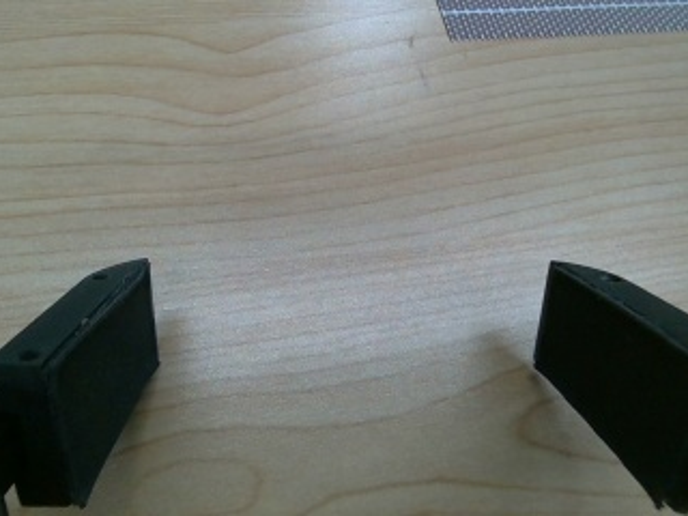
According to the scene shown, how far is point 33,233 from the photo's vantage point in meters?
0.107

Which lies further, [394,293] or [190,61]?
[190,61]

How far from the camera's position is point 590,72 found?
15.0 cm

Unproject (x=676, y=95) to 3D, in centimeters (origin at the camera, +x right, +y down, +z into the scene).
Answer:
(10.0, -4.9, 14.9)

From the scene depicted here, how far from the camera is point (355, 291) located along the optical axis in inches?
4.33

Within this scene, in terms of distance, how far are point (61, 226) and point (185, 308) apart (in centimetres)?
3.9

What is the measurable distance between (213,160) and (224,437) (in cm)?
7.0

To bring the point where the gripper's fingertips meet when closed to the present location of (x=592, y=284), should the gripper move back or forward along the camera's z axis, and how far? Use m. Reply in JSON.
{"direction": "back", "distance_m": 0.033}

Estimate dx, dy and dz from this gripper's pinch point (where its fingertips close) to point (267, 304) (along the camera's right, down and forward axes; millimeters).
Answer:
(-18, 3, -8)

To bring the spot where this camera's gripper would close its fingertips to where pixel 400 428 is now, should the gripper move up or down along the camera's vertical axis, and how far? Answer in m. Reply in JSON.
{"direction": "down", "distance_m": 0.028}

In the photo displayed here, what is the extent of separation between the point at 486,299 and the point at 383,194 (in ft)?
0.120

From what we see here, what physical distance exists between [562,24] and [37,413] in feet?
0.587

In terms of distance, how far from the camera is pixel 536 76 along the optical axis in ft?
0.482

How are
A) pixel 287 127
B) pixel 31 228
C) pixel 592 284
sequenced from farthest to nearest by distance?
pixel 287 127, pixel 31 228, pixel 592 284

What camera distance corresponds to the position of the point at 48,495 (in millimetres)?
62

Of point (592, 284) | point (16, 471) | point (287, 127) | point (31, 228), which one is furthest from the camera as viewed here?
point (287, 127)

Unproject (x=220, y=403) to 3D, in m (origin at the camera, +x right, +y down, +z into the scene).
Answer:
(-0.026, 0.030, 0.096)

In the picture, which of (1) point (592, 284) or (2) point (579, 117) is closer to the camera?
(1) point (592, 284)

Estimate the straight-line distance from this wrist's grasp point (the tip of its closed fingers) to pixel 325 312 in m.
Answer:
0.010

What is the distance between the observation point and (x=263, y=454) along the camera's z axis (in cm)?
9.2

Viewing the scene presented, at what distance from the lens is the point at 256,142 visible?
12.6 cm

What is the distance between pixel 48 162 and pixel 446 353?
0.111 m

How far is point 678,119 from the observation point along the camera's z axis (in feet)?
0.473

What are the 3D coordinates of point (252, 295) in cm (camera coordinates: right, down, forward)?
(-2.1, 0.9, 10.7)

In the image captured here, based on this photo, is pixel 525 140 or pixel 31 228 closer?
pixel 31 228

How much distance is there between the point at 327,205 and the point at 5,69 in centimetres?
10.4

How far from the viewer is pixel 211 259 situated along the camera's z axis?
0.359ft
